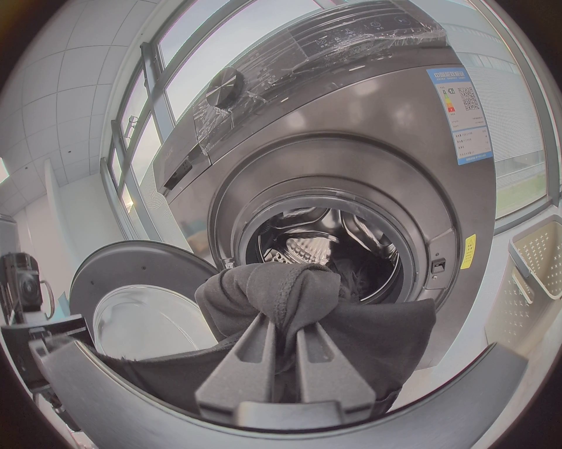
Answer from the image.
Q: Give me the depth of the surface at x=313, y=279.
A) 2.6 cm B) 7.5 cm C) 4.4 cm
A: B)
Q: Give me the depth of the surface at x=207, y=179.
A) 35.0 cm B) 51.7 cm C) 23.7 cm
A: C)
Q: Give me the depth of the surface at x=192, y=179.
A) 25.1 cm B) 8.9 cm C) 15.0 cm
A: A)
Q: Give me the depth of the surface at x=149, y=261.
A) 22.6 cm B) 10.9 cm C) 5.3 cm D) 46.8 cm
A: A)
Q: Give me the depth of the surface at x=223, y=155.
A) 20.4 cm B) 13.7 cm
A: A)
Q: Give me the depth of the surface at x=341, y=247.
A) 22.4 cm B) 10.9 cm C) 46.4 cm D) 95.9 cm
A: C)
